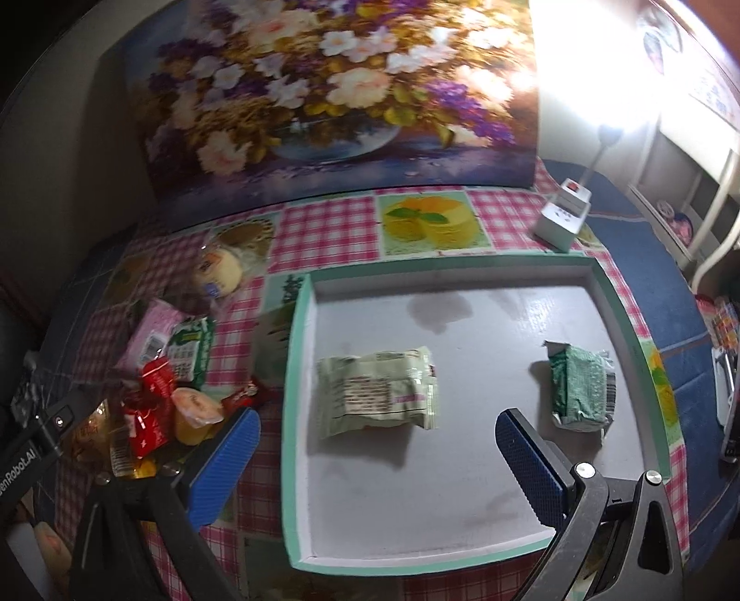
Should the camera pan right to bring the red wrapper to the centre of the shot? Answer: no
Does a rightward nudge carry the white power strip toward the centre or away from the centre of the image? Answer: away from the centre
Ignoring the half of the frame that the red wrapper is missing from, which half remains to look at, left or right? Answer: left
Moving the pale green packet at pixel (379, 394) only sideways to close the gap with the dark green packet at pixel (580, 389), does it go left or right? Answer: right
Counting the white power strip and the pale green packet at pixel (379, 394), how many lie further right in the image than the pale green packet at pixel (379, 394): none or one? Answer: one
Counting pixel columns from the left edge, does the flower painting sit in a lower-numbered column than the pink packet at pixel (152, 327)? Answer: no
